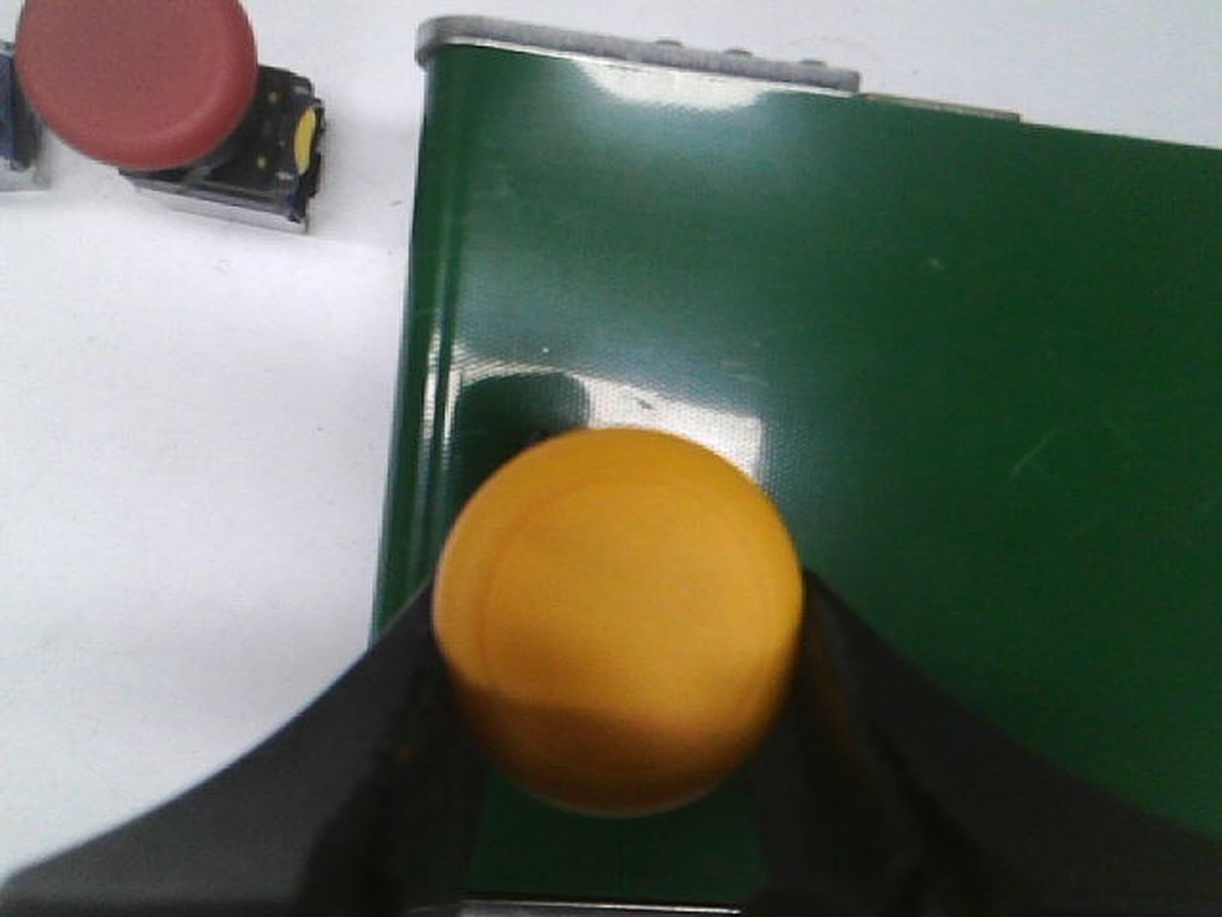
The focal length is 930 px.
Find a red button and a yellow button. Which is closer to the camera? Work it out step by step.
Red button: pixel (142, 81), depth ≈ 16.1 cm
Yellow button: pixel (617, 600), depth ≈ 10.1 cm
Compare the depths: 10.1 < 16.1
Answer: yellow button
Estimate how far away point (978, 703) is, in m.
0.178
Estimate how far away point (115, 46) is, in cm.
16.0
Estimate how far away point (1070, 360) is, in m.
0.181
